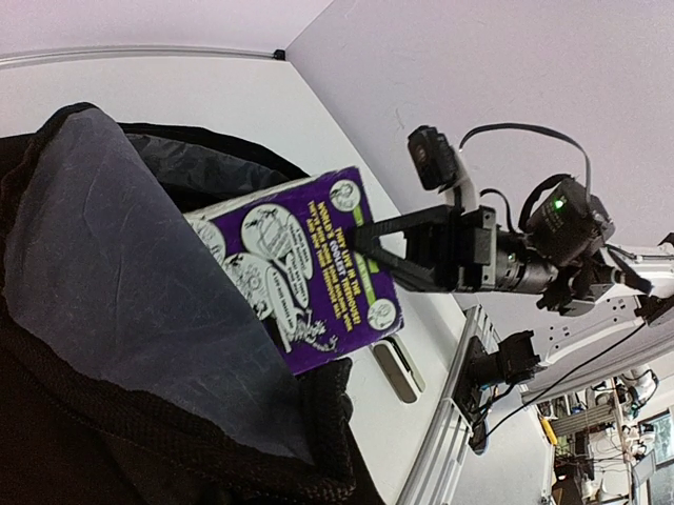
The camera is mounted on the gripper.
Q: Tell me by how much the spot at pixel (x=585, y=447) is farther from the camera than the spot at pixel (x=392, y=89). I need it in millimeters.
A: 1614
Q: From this vantage point, how far off is the spot at pixel (x=506, y=335), in millimeters?
A: 767
Q: So how far away from us is the spot at pixel (x=278, y=77) in this picture, in millimeters?
A: 670
Q: What's the depth of the spot at pixel (x=622, y=403) in this frame, in millimeters?
A: 2099
Q: What's the camera depth reading for the spot at pixel (x=630, y=164), in millimeters?
A: 506
Q: What's the camera depth reading for the spot at pixel (x=570, y=162), in millimeters?
A: 571
Q: Not the pixel distance, the real one: how far is the spot at pixel (x=570, y=162) from the spot at pixel (x=585, y=447), in millimeters?
A: 3225
Q: what is distance between the spot at pixel (x=630, y=164) and the spot at pixel (x=622, y=403)
I need it in millimeters.
A: 2884
